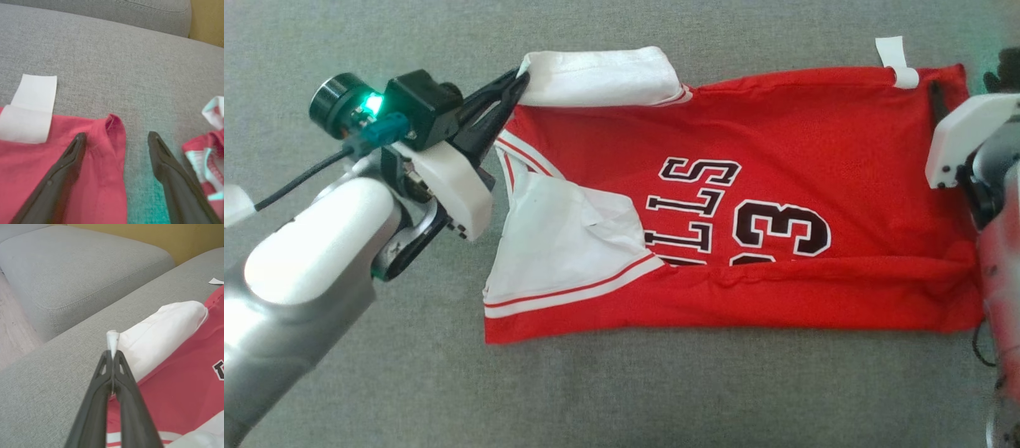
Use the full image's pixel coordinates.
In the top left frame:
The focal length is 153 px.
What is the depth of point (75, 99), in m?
0.115
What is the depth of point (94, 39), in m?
0.157
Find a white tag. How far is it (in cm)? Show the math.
Pixel: (30, 112)
Edge pixels: (7, 104), (52, 111)
Span in pixels = sqrt((52 - 7)^2 + (111 - 104)^2) = 46 px
True span: about 2.9 cm
Depth = focal length * true span / span in pixels = 153 * 2.9 / 46 = 9.6 cm
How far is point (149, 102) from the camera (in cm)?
13.0
